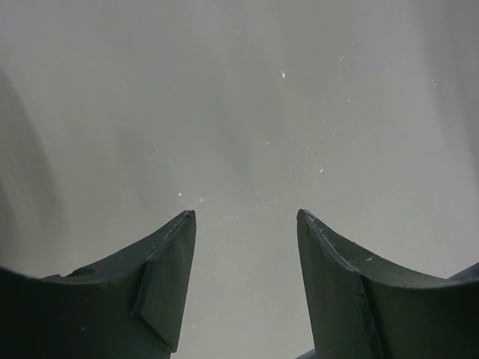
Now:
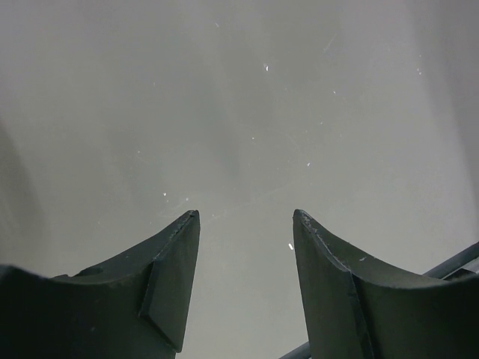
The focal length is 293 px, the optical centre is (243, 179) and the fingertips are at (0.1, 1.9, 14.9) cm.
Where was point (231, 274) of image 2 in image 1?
[239, 277]
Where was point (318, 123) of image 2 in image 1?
[332, 130]
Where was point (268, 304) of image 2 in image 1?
[276, 307]
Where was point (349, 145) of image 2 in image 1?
[363, 153]
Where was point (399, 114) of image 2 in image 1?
[412, 124]
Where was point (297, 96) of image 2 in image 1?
[311, 104]
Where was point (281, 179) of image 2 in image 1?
[293, 183]
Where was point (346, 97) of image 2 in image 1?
[360, 106]
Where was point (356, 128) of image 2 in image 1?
[370, 136]
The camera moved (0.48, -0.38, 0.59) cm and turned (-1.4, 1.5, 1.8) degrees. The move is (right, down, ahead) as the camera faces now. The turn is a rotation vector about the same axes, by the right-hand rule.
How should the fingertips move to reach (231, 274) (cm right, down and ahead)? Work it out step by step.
Same point in image 1: (239, 277)
Lens distortion: small
Corrected for the turn = (239, 277) rotated by (1.4, -1.5, -1.8) degrees = (234, 269)
Shift in y = 269 − 274 = -5 px, too small to triangulate
Estimated depth ≈ 30.1 cm
Right of the camera = (x − centre x) × depth / focal length = (231 − 243) × 30.1 / 293 = -1.2 cm
Down from the camera = (y − centre y) × depth / focal length = (274 − 179) × 30.1 / 293 = 9.8 cm
From the fingertips = (right, down, depth) − fingertips = (-1.2, 9.8, 30.1) − (0.1, 1.9, 14.9) = (-1.3, 7.9, 15.2) cm
Between the fingers? no
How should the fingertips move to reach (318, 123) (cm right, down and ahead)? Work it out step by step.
Same point in image 1: (332, 130)
Lens distortion: small
Corrected for the turn = (332, 130) rotated by (1.4, -1.5, -1.8) degrees = (322, 120)
Shift in x = 322 − 318 = 4 px, too small to triangulate
Estimated depth ≈ 30.4 cm
Right of the camera = (x − centre x) × depth / focal length = (318 − 243) × 30.4 / 293 = 7.8 cm
Down from the camera = (y − centre y) × depth / focal length = (123 − 179) × 30.4 / 293 = -5.8 cm
From the fingertips = (right, down, depth) − fingertips = (7.8, -5.8, 30.4) − (0.1, 1.9, 14.9) = (7.7, -7.7, 15.5) cm
Between the fingers? no
